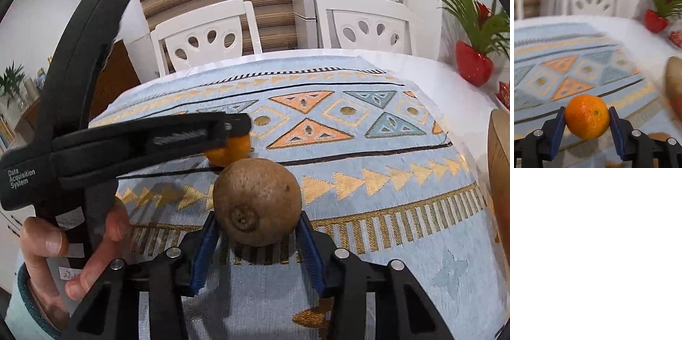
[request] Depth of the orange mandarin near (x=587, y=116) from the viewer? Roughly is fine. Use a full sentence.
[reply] Looking through the camera, the orange mandarin near (x=587, y=116) is about 4 inches away.
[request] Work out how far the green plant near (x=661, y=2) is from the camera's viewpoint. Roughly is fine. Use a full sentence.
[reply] Along the camera's viewing axis, the green plant near (x=661, y=2) is 19 inches out.
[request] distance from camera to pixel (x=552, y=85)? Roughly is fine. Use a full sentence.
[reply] Along the camera's viewing axis, pixel (x=552, y=85) is 9 inches out.
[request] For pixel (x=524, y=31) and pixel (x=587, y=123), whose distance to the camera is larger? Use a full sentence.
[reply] Of pixel (x=524, y=31) and pixel (x=587, y=123), the one with the larger depth is pixel (x=524, y=31).
